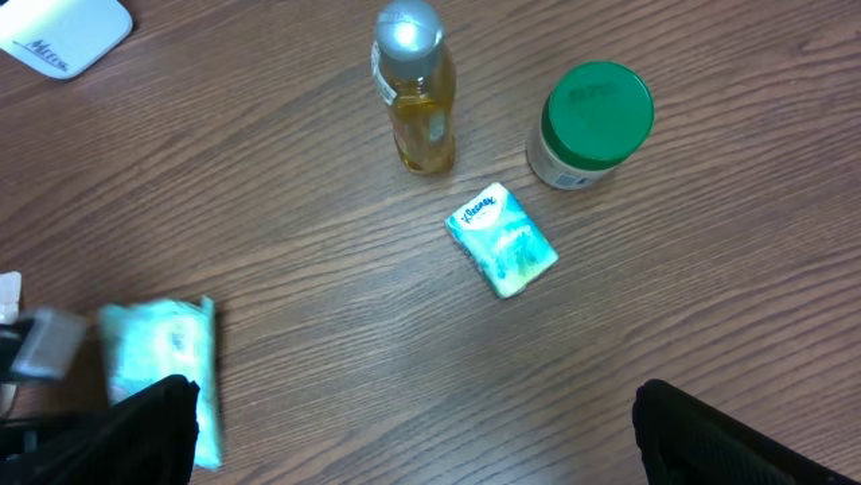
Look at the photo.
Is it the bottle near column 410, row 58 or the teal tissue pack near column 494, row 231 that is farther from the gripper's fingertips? The teal tissue pack.
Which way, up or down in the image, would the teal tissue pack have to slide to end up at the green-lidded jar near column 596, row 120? Up.
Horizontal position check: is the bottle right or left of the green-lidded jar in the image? Left.
